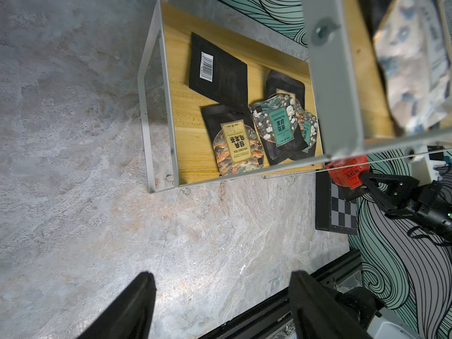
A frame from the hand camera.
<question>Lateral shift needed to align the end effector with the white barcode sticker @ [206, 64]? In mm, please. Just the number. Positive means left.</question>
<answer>20</answer>
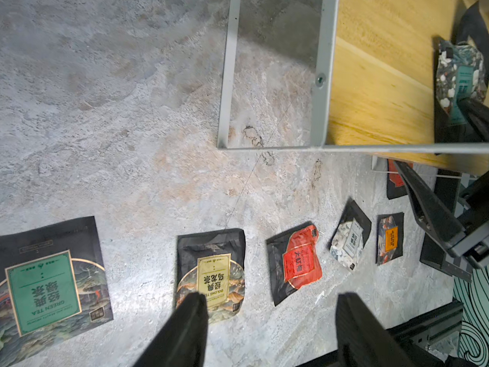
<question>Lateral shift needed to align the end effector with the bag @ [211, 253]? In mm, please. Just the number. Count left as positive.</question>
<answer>65</answer>
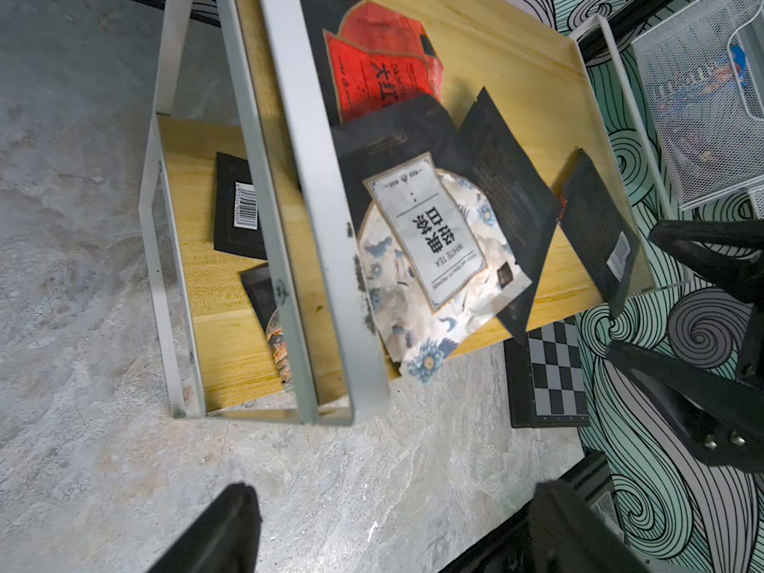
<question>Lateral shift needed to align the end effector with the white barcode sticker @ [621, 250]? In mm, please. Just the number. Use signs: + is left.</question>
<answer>-159</answer>
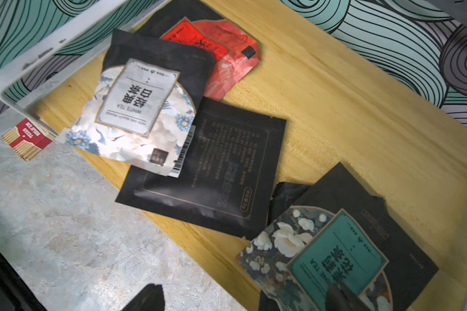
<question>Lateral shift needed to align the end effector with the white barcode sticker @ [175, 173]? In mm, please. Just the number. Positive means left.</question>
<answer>43</answer>
